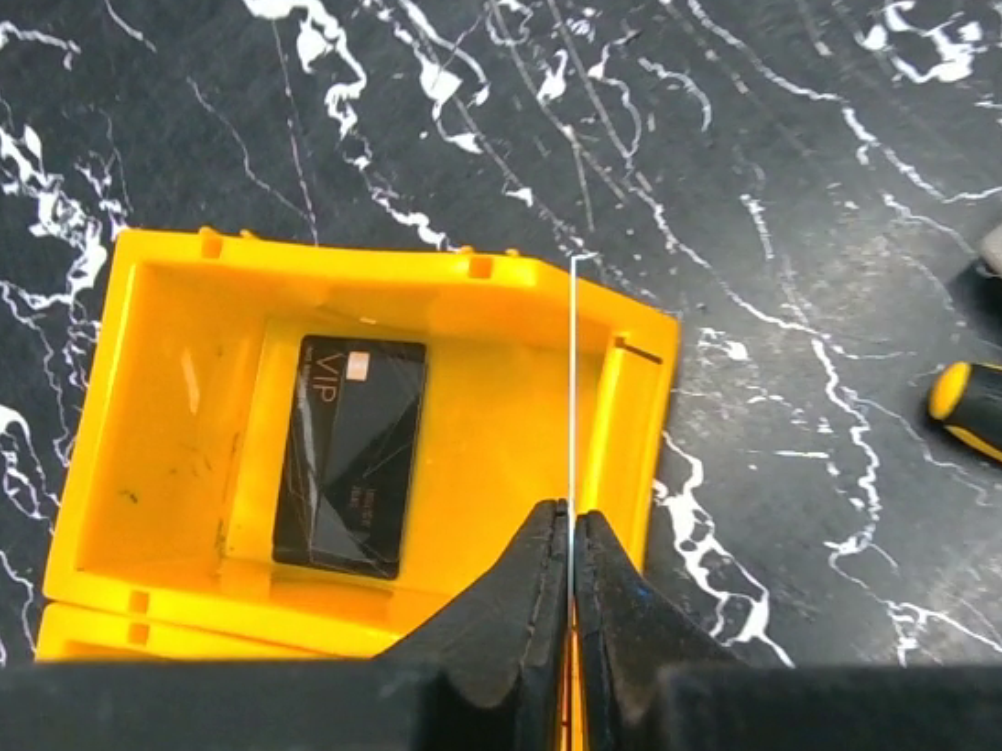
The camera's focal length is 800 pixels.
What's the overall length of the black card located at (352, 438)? 9.0 centimeters.
